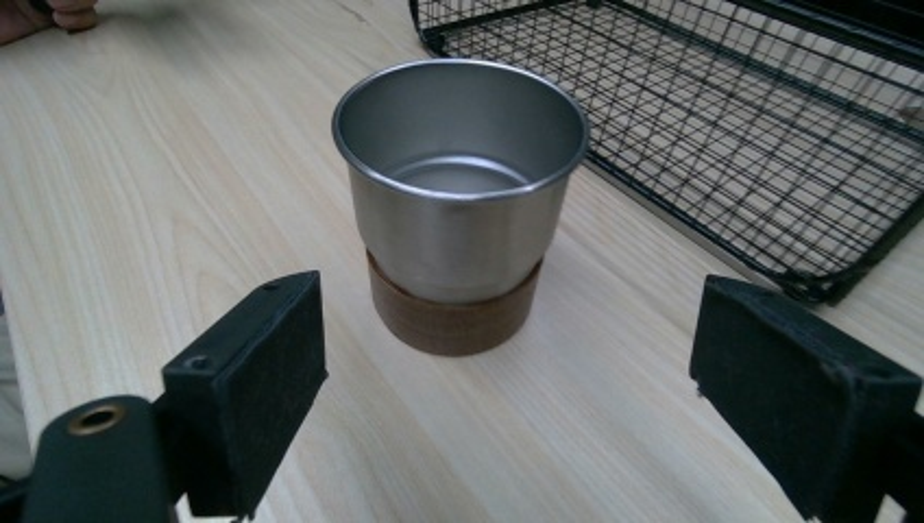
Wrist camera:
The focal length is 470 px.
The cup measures six centimetres across.
